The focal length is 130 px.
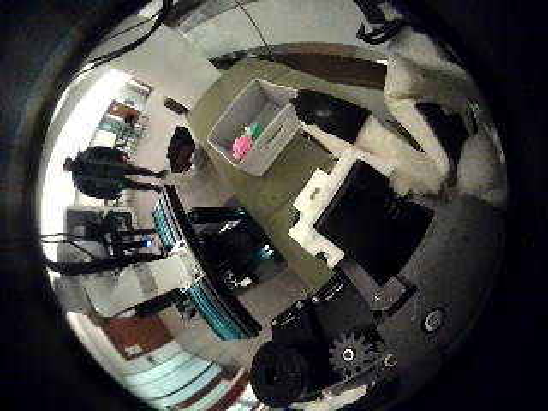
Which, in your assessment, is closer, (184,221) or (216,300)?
(216,300)

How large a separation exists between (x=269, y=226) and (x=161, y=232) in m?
0.459

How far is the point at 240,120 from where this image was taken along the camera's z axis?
1.740 feet

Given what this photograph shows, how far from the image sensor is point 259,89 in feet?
1.504

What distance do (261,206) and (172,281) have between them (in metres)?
0.439

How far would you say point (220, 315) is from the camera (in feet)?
0.965

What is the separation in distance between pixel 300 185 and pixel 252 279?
0.605 meters

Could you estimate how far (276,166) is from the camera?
547 millimetres

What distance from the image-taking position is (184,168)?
1.208m

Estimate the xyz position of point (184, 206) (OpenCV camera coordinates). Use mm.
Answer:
(-1119, 50, 1465)

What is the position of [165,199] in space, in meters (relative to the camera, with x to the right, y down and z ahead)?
(-0.411, -0.012, 0.412)

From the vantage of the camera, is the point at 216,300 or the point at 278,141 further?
the point at 278,141

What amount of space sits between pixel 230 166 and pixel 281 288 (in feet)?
3.443

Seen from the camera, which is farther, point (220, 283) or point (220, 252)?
point (220, 252)

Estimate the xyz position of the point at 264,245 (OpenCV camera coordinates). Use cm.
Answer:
(-3.5, 23.3, 67.3)

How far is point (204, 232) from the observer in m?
0.841

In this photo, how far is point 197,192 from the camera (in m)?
1.372

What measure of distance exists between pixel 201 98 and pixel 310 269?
4.694 feet

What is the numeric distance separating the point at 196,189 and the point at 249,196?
1120 mm

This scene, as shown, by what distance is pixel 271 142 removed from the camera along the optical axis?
1.460ft

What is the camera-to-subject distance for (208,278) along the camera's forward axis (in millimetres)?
313

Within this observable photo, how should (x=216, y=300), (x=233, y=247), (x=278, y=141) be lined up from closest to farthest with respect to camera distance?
(x=216, y=300), (x=278, y=141), (x=233, y=247)

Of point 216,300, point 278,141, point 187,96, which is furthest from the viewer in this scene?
point 187,96
